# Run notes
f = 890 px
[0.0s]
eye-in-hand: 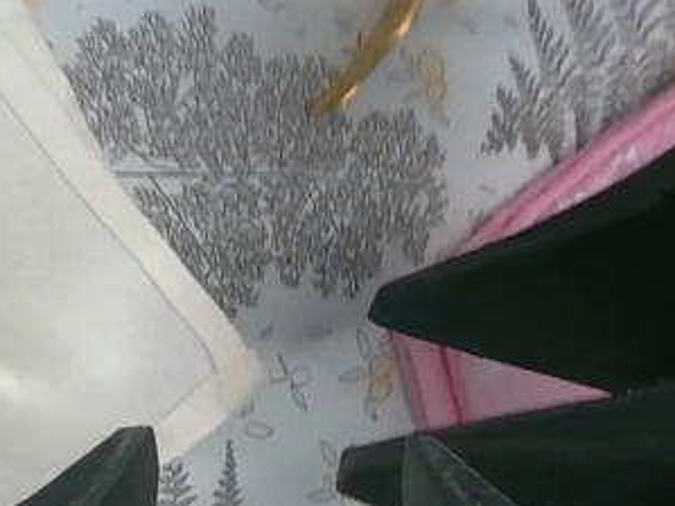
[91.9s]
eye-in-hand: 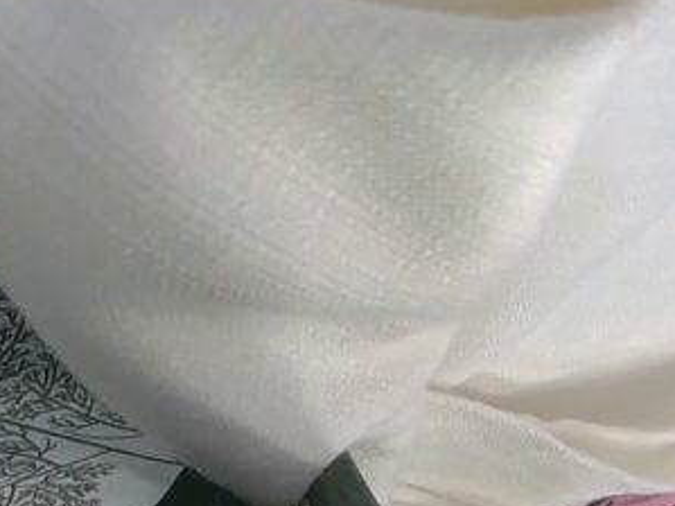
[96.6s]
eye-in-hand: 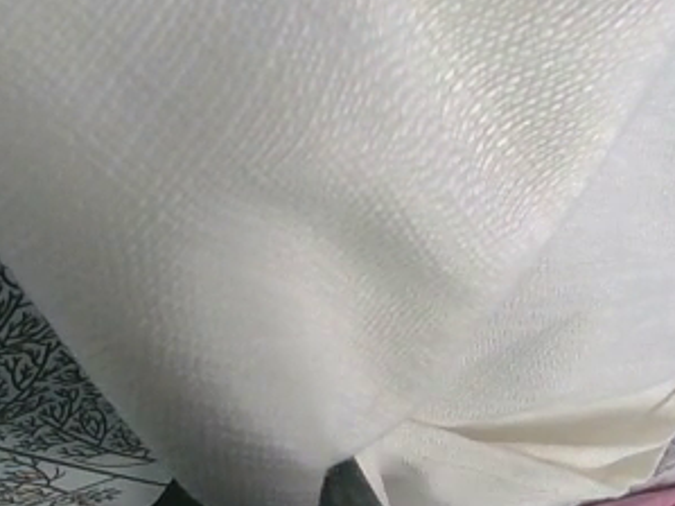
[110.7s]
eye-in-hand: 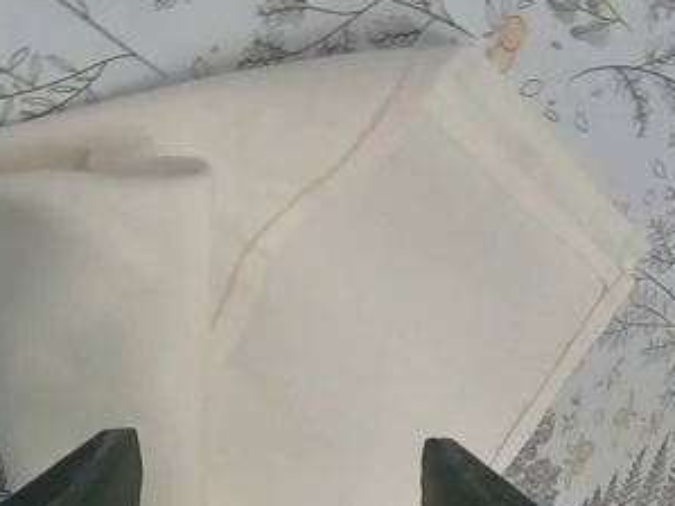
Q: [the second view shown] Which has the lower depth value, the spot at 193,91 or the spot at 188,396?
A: spot at 193,91
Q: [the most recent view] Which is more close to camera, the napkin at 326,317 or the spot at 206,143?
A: spot at 206,143
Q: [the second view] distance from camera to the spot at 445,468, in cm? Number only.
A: 20.7
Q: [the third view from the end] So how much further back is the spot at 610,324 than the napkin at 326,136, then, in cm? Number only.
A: 10.3
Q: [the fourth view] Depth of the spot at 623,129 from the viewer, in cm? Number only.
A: 33.3
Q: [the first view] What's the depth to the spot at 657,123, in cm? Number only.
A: 32.8
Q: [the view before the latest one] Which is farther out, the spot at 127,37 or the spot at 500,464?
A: spot at 500,464
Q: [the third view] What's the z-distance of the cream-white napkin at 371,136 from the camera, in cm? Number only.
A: 9.1
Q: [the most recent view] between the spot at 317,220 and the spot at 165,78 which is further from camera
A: spot at 317,220
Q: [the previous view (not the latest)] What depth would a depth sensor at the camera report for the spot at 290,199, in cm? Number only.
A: 9.4
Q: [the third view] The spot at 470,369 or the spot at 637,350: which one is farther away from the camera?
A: spot at 637,350
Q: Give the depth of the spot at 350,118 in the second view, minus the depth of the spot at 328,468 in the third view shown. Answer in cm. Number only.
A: -2.8
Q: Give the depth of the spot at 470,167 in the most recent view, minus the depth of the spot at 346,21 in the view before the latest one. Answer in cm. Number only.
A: 21.1
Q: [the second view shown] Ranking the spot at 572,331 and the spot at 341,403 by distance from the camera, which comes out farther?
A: spot at 572,331
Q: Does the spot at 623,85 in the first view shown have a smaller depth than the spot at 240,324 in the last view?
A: nope
